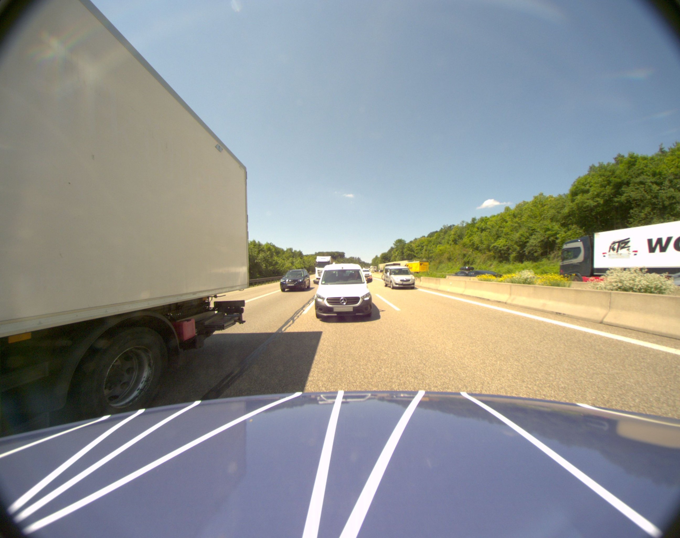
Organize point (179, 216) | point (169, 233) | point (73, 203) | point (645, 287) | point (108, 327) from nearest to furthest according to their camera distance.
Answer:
point (73, 203)
point (108, 327)
point (169, 233)
point (179, 216)
point (645, 287)

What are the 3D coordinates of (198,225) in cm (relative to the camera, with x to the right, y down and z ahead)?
(-219, -71, 367)

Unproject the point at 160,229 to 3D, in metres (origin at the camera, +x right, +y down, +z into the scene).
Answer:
(-2.19, -0.51, 2.90)

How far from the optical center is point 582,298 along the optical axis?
6720 mm

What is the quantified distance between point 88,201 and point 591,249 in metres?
25.3

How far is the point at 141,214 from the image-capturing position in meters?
2.61

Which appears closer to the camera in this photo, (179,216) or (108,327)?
(108,327)

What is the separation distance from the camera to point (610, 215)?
1409 inches

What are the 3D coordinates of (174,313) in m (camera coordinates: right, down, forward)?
(-2.14, 0.54, 3.06)

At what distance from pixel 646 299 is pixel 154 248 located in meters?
10.3

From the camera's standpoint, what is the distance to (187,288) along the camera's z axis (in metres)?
3.35

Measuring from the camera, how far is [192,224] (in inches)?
139

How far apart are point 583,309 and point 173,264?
9631 mm

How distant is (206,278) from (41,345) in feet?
7.07

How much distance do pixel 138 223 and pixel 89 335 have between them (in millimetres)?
1190

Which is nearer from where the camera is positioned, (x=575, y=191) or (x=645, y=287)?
(x=645, y=287)

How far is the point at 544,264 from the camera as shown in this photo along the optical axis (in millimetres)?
39404

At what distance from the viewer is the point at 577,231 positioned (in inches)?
1388

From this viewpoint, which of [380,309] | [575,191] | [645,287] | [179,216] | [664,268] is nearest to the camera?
[179,216]

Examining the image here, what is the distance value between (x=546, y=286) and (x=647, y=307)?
3904mm

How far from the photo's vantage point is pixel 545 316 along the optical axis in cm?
768

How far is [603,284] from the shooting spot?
6533mm

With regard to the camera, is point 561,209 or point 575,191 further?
point 561,209
